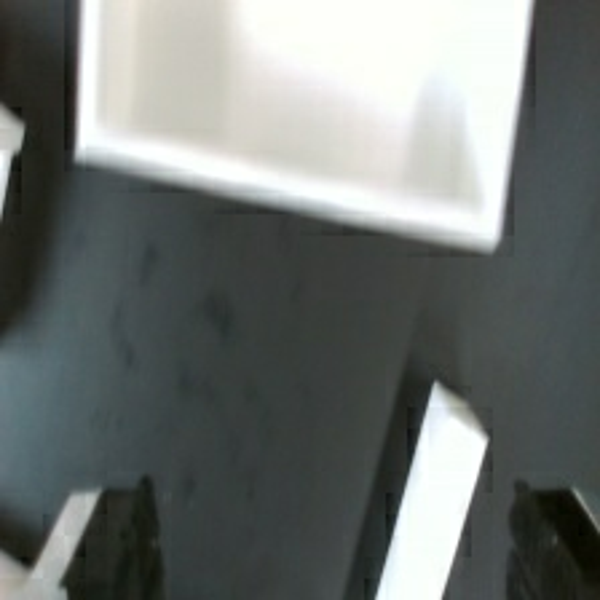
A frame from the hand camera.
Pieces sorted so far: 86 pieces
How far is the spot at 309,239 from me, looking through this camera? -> 0.238 m
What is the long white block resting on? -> A dark grey surface
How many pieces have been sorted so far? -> So far, 86 pieces have been sorted.
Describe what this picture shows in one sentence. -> A blurry close view of a dark surface with a white, open box-like tray at the top, a long white block at the lower right, and parts of a gripper at the bottom corners.
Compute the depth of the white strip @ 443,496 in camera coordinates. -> 0.227 m
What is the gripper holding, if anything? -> Nothing that can be seen
